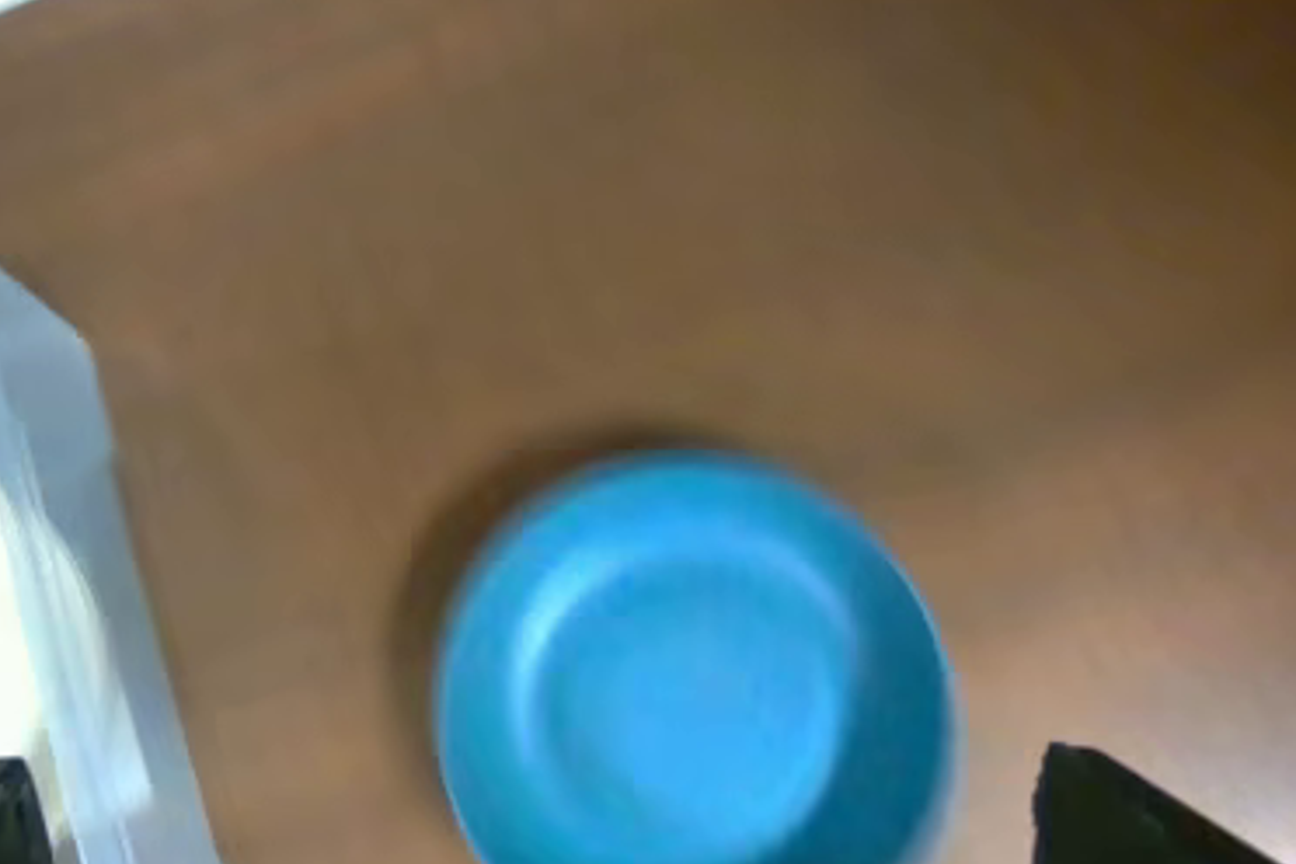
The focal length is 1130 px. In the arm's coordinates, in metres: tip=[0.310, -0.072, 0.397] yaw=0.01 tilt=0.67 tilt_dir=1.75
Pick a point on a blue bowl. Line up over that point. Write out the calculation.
Blue bowl: at (698, 688)
Going straight down, the gripper lands at: (647, 698)
Offset right in the image ~ 0.022 m
Offset up in the image ~ 0.005 m
Image right, in the arm's axes = (cos(yaw), sin(yaw)) = (cos(0.01), sin(0.01)) = (1.000, 0.010)
Image up, in the arm's axes = (-sin(yaw), cos(yaw)) = (-0.010, 1.000)
Move = offset right * image right + offset up * image up = 0.022 * (1.000, 0.010) + 0.005 * (-0.010, 1.000) = (0.022, 0.005) m
New position = tip + move = (0.310, -0.072) + (0.022, 0.005) = (0.332, -0.067) m
Distance to move = sqrt(0.022**2 + 0.005**2) = 0.023 m
Already lined up (within 0.02 m)? 0.023 >= 0.02, so no
